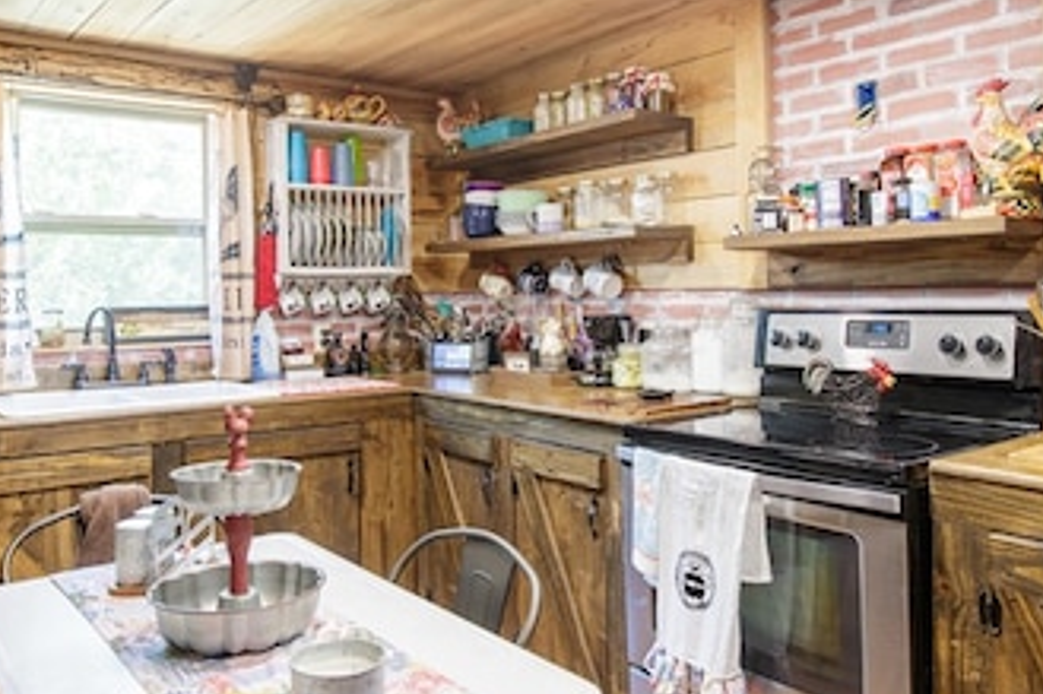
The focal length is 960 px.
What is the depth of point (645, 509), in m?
2.375
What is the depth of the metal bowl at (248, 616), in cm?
143.6
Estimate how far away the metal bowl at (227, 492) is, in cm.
140.3
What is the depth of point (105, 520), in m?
2.193
